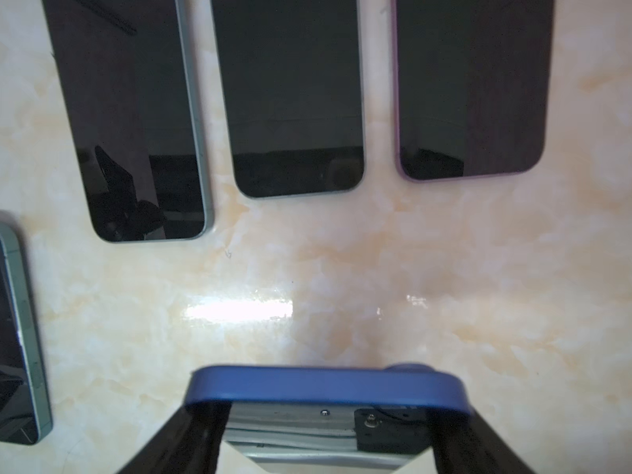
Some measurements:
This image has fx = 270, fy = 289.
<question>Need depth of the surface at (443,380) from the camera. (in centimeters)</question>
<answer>6.2 cm.</answer>
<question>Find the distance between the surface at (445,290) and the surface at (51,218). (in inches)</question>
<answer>9.5 in.</answer>
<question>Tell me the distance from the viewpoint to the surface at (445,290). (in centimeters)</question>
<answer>15.0 cm.</answer>
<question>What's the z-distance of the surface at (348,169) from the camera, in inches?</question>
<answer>5.4 in.</answer>
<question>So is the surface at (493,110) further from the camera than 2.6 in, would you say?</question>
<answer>Yep.</answer>
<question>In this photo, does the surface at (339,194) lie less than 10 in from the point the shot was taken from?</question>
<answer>Yep.</answer>
